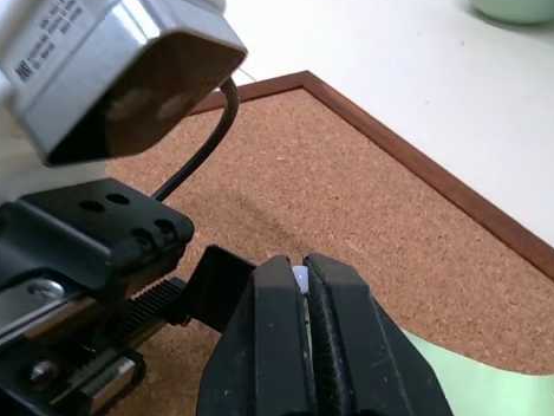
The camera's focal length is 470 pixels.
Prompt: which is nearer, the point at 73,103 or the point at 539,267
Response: the point at 73,103

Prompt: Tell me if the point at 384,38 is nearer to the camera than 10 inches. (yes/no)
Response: no

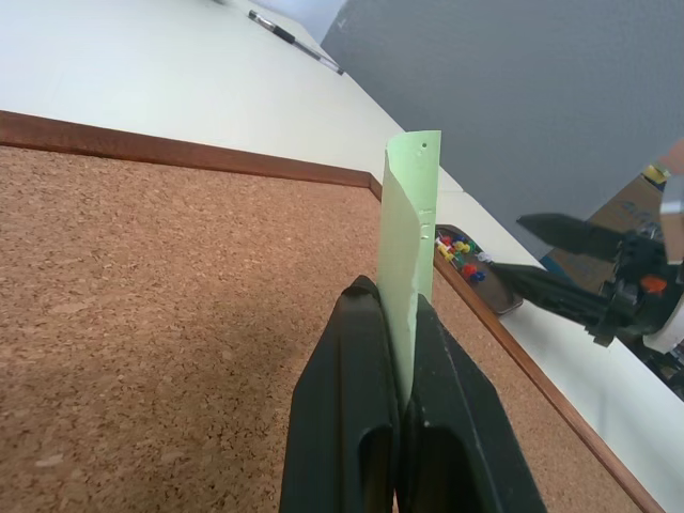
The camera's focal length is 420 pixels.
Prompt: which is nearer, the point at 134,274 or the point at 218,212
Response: the point at 134,274

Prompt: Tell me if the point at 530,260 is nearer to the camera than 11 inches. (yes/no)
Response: no

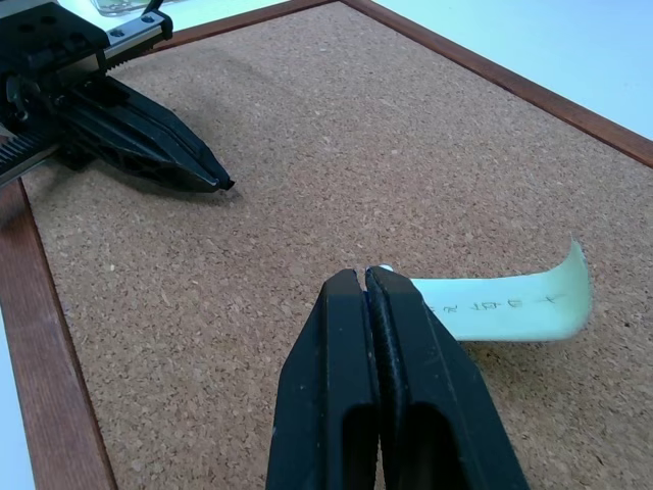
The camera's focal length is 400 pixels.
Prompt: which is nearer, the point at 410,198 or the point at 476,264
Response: the point at 476,264

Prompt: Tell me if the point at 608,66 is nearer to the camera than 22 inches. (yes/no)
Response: yes

